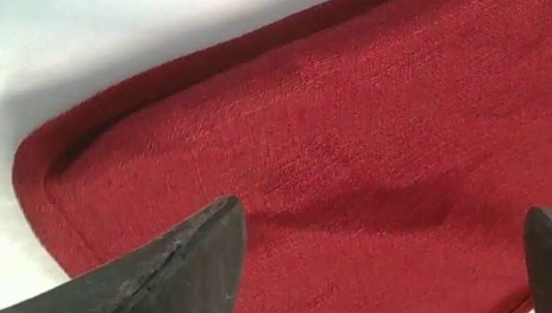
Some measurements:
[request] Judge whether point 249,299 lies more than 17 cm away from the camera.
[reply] Yes
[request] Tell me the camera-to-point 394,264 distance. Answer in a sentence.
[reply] The depth of point 394,264 is 27.4 cm.
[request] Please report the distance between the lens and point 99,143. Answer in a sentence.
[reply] In this image, the depth of point 99,143 is roughly 17.6 cm.
